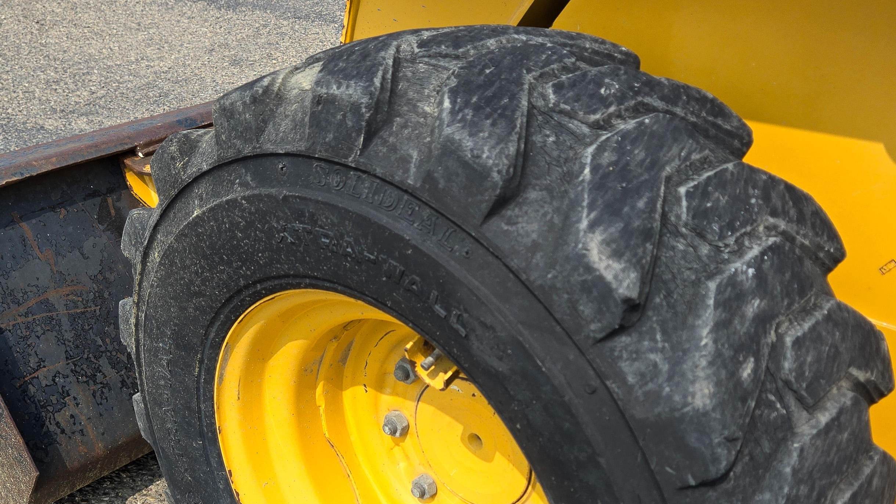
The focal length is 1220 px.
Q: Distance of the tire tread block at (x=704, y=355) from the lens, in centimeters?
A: 81.5 cm
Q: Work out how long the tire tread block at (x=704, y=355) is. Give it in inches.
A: 7.0 in
